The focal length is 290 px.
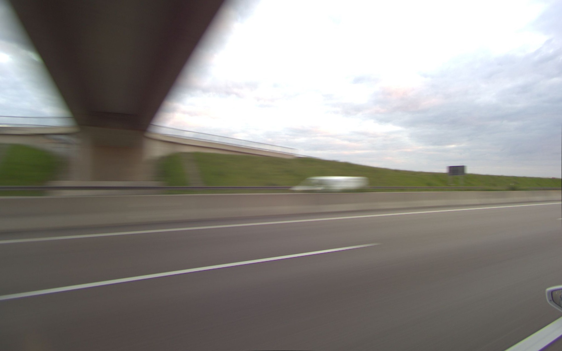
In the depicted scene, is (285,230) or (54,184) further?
(54,184)

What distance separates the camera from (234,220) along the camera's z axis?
964 centimetres

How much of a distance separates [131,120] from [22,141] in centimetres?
1598

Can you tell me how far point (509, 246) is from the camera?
262 inches

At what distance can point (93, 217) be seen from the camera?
26.2 ft

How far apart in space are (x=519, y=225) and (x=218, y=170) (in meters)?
29.5

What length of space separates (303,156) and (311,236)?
147 feet

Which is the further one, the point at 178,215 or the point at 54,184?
the point at 54,184

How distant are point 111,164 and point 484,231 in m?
29.4

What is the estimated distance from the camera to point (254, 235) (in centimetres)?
753

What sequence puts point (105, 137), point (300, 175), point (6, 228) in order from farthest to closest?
point (300, 175), point (105, 137), point (6, 228)

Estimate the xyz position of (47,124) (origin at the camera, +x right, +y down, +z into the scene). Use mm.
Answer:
(-24227, -5243, 29649)

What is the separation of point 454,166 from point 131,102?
57476mm

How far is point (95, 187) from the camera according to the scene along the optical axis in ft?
75.6

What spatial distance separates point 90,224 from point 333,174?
3808 centimetres

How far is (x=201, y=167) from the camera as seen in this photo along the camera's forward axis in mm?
33991

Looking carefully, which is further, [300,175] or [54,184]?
[300,175]

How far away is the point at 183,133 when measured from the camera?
122 ft

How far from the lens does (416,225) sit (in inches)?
368

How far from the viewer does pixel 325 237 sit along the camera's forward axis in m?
7.19

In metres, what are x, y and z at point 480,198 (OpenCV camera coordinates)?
(12.78, 1.28, 18.63)

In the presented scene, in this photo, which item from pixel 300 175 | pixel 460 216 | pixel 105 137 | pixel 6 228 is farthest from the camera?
pixel 300 175

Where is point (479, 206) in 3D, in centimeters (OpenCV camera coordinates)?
(1148, 161, 1687)
